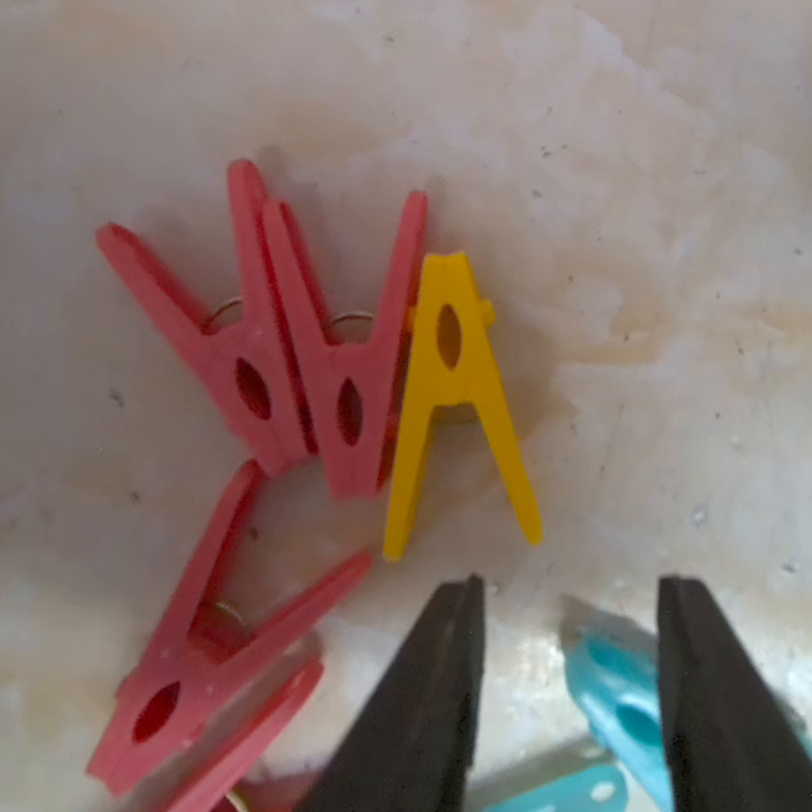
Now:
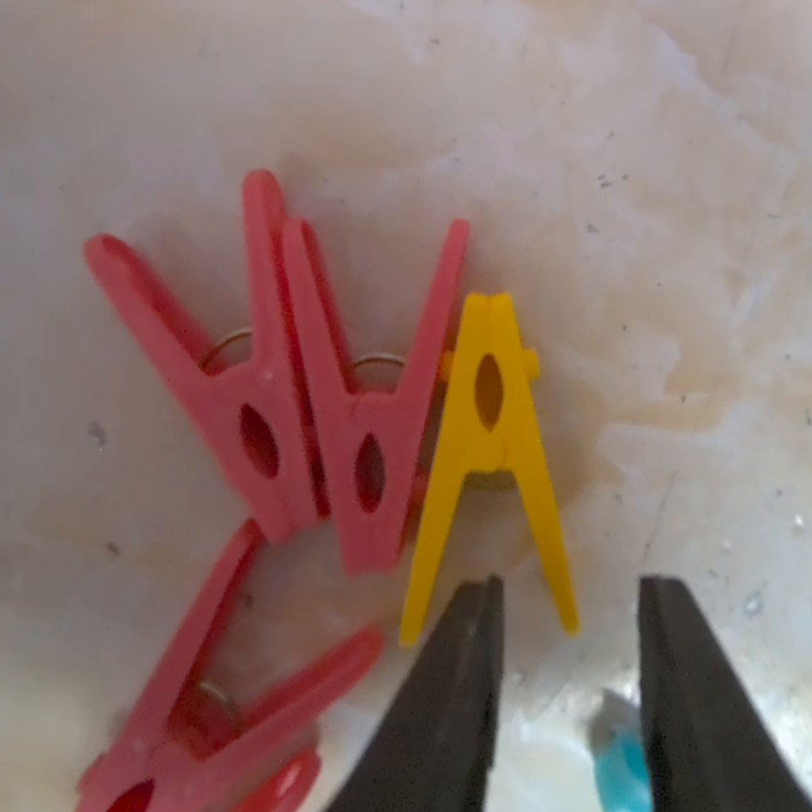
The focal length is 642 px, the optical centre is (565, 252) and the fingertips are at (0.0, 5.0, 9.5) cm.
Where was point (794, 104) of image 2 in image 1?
[711, 72]
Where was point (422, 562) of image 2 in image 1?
[399, 489]
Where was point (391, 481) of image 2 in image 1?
[368, 418]
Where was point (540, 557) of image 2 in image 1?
[505, 483]
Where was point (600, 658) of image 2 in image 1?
[565, 570]
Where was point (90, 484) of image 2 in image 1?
[112, 440]
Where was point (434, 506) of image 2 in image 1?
[407, 439]
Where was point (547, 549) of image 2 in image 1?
[511, 475]
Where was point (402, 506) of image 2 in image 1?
[379, 439]
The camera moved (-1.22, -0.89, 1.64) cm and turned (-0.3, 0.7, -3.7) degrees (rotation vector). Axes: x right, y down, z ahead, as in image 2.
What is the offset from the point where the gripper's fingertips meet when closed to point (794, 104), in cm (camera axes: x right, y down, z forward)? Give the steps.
In image 1: (711, 72)
Lens distortion: small
With the camera's turn undone = (711, 72) rotated by (0.3, -0.7, 3.7) degrees = (714, 78)
Disparity in x = 714 - 794 = -80 px
Pixels from centre = 714 - 565 = 149 px
Depth = (focal length × move right - pixels from centre × move ahead) / disparity = (642 × (-1.22) - 149 × 1.64) / (-80) = (-783.24 - 244.36) / (-80) = -1027.6 / (-80) = 12.8 cm
Right of the camera ≈ 4.6 cm
Down from the camera ≈ -2.8 cm
From the fingertips = (right, down, depth) - fingertips = (4.6, -2.8, 12.8) - (0.0, 5.0, 9.5) = (4.6, -7.8, 3.3) cm
If I closed now, would that point be between the fingertips? no
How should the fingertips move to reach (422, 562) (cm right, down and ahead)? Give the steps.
In image 1: (399, 489)
Lens distortion: small
With the camera's turn undone = (399, 489) rotated by (0.3, -0.7, 3.7) degrees = (376, 475)
Disparity in y = 475 - 562 = -87 px
Pixels from centre = 475 - 252 = 223 px
Depth = (focal length × move down - pixels from centre × move ahead) / disparity = (642 × (-0.89) - 223 × 1.64) / (-87) = (-571.38 - 365.72) / (-87) = -937.1 / (-87) = 10.8 cm
Right of the camera ≈ -2.4 cm
Down from the camera ≈ 4.9 cm
From the fingertips = (right, down, depth) - fingertips = (-2.4, 4.9, 10.8) - (0.0, 5.0, 9.5) = (-2.4, -0.1, 1.3) cm
If I closed now, would that point be between the fingertips? maybe
